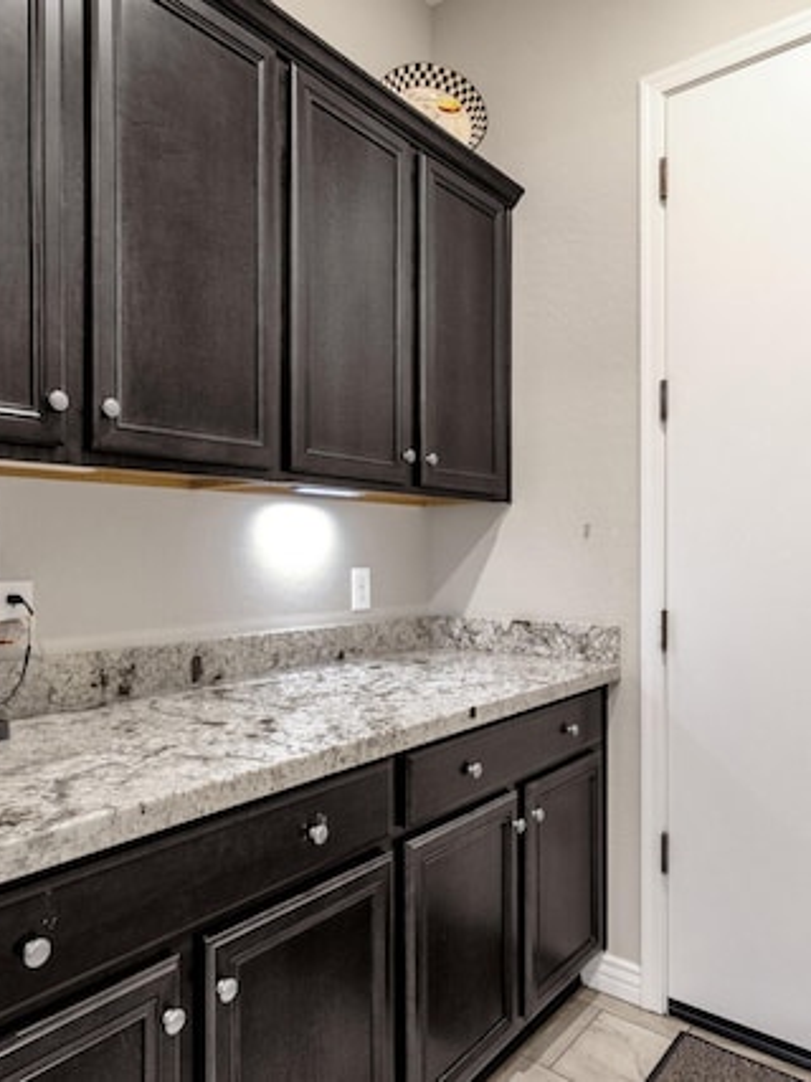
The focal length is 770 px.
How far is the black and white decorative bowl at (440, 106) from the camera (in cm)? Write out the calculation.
Edges: (388, 69), (483, 141)
Real size ≈ 36.4 cm
Size in the image = √((483 − 388)² + (141 − 69)²) = 119 px
Distance = focal length × real size ÷ size in the image = 770 × 36.4 ÷ 119 = 235.5 cm
